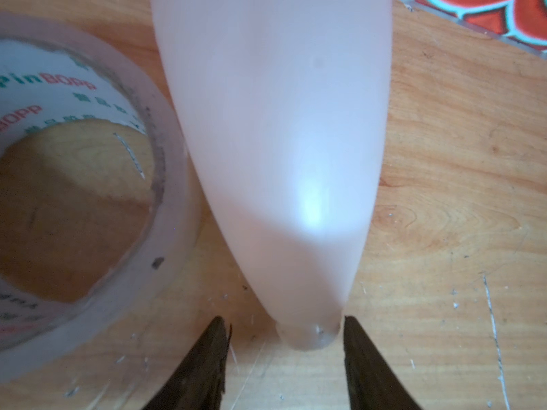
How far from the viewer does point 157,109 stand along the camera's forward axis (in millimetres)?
75

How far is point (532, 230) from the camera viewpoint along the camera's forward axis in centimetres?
15.5

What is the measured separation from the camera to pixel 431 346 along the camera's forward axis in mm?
127

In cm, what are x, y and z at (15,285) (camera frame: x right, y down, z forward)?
(-9.9, 2.9, 9.6)

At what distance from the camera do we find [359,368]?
0.246 ft

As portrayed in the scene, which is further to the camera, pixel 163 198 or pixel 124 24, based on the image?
pixel 124 24

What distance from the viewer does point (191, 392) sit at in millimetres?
68

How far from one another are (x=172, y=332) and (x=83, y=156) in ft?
0.27

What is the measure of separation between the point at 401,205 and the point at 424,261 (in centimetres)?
3.4

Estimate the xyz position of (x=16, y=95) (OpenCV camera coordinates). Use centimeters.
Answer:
(-9.3, -3.7, 8.8)

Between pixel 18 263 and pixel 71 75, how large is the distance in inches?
2.83

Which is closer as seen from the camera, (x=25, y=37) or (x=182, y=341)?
(x=25, y=37)

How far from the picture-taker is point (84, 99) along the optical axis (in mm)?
96

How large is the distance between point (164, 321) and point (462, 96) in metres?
0.23

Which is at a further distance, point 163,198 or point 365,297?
point 365,297

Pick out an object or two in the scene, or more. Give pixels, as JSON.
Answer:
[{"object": "cream-white spray bottle", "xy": [274, 142]}, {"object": "clear tape roll", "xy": [61, 213]}]

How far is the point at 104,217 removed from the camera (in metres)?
0.11

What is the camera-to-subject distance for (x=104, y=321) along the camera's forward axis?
0.07m
